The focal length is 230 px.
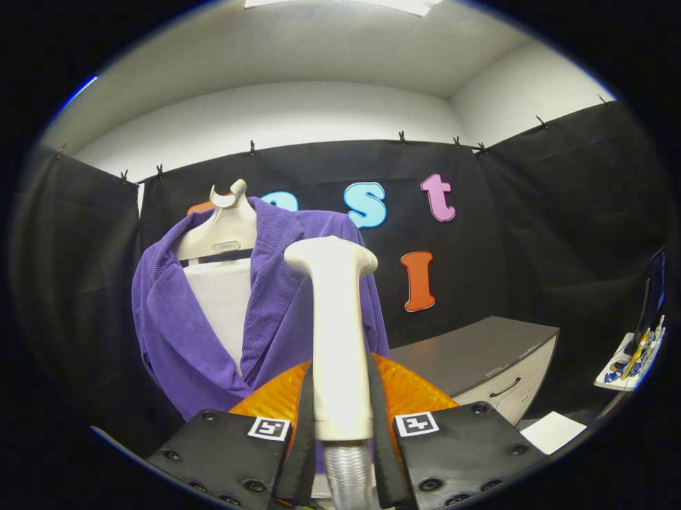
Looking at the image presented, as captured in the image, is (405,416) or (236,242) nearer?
(405,416)

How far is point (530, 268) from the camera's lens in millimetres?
1012

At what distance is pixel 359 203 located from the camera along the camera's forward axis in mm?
1092

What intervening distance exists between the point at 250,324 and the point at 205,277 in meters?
0.12

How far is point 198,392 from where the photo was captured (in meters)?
0.27

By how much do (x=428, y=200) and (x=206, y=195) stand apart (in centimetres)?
116.1

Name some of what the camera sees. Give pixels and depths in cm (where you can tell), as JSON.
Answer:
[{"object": "jacket", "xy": [186, 333], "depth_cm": 28.3}, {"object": "pale hanger", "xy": [223, 229]}, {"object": "steamer", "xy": [336, 333], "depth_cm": 11.9}]

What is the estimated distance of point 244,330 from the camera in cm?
30.7

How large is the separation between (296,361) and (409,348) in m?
0.46

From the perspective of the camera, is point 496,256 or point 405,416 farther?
point 496,256

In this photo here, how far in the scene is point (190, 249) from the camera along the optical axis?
349 millimetres

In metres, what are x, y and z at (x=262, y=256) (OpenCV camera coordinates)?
(-0.115, 0.002, 0.331)

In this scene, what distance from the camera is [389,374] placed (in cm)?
10.2

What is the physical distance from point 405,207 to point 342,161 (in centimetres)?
42.9

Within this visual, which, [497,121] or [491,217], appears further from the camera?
[497,121]

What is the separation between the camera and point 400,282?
1079 millimetres

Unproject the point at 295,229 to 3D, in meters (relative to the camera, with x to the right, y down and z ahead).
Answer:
(-0.071, -0.046, 0.361)

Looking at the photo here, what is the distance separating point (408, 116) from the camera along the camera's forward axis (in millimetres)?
1483
